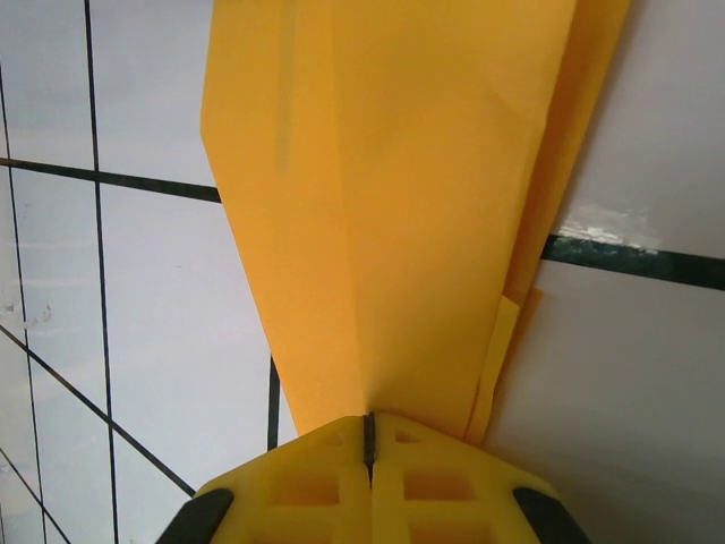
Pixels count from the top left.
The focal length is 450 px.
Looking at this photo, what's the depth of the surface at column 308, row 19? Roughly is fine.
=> ~9cm
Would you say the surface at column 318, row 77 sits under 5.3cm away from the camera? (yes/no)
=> no
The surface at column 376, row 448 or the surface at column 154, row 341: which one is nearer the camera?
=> the surface at column 376, row 448
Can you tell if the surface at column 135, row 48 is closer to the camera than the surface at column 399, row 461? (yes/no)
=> no
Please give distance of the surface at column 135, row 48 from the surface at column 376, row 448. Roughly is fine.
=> ~14cm
